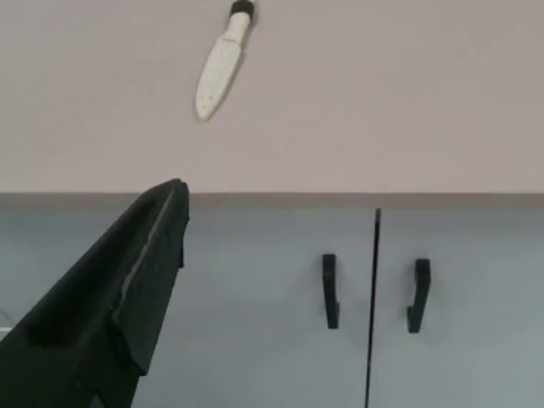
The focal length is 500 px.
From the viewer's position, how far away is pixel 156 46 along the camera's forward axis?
1.526 feet

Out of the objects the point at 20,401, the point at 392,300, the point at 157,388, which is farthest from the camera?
the point at 157,388

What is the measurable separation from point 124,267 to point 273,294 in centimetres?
40.3

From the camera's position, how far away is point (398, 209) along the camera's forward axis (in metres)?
0.354

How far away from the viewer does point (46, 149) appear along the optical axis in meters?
0.389

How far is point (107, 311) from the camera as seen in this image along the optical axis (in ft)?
0.294

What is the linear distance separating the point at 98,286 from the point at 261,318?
0.452m

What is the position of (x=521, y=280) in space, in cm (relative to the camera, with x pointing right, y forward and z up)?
(22.4, 42.2, -6.9)

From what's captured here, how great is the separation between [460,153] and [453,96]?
0.209 ft

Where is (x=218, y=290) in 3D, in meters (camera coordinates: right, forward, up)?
(-0.050, 0.494, -0.083)

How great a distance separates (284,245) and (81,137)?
17.4 centimetres

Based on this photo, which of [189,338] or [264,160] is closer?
[264,160]

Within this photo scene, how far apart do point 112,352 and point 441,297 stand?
16.44 inches

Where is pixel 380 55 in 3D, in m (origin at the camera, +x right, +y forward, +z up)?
(0.096, 0.433, 0.131)

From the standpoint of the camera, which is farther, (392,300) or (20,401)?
(392,300)

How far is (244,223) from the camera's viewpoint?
1.296 ft

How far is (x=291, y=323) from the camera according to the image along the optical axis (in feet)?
1.758

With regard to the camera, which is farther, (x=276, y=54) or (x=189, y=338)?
(x=189, y=338)

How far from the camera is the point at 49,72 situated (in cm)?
44.7

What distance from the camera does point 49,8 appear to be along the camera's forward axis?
1.720 ft

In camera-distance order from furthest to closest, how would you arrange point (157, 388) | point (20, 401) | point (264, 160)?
point (157, 388) > point (264, 160) > point (20, 401)

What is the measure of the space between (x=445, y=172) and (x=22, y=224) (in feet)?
1.074

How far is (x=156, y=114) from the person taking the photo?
40.0cm
